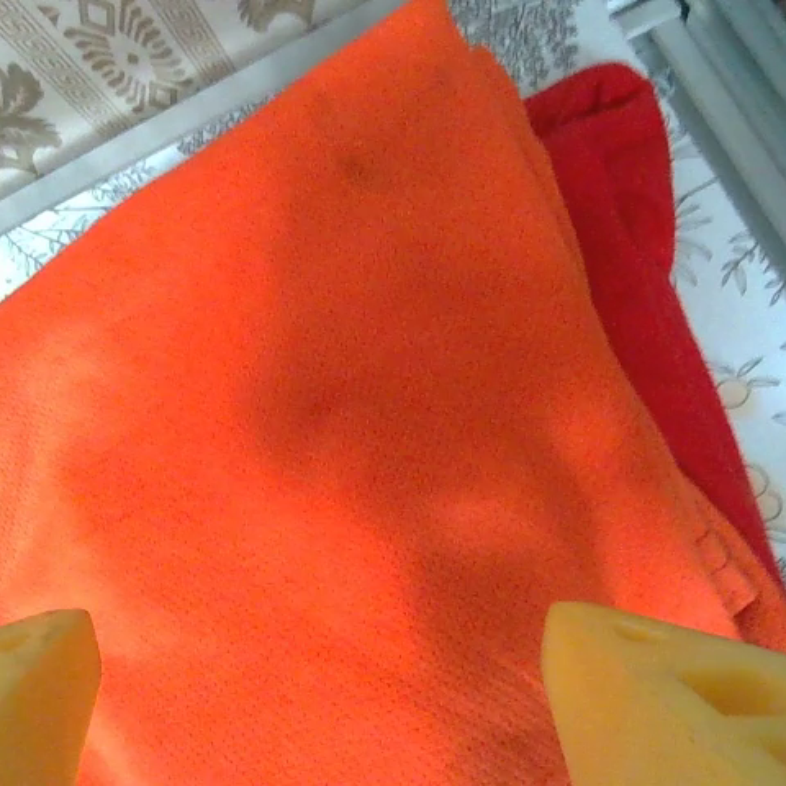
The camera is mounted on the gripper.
Comparing the metal frame rail at x=742, y=115 with the red t-shirt at x=644, y=246, the fingertips are nearer to the red t-shirt.
